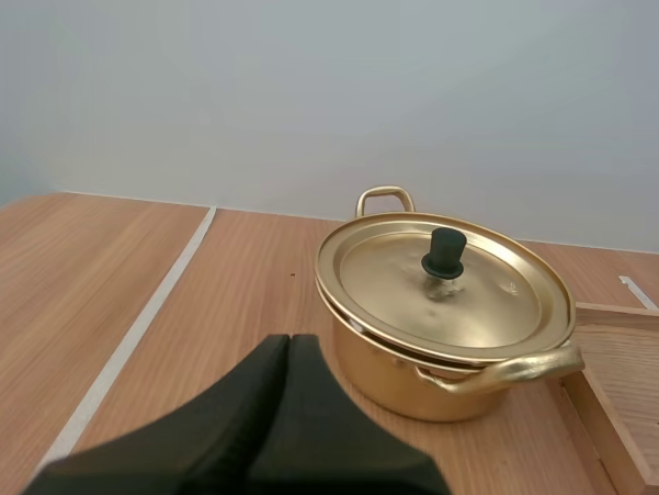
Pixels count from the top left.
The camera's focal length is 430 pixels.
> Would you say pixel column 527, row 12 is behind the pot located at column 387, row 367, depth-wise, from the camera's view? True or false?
true
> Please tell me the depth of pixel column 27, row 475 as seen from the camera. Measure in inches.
8.7in
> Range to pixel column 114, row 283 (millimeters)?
363mm
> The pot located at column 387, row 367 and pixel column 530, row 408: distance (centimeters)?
11.7cm
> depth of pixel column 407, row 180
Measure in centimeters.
46.5cm
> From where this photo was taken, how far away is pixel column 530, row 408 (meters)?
0.283m
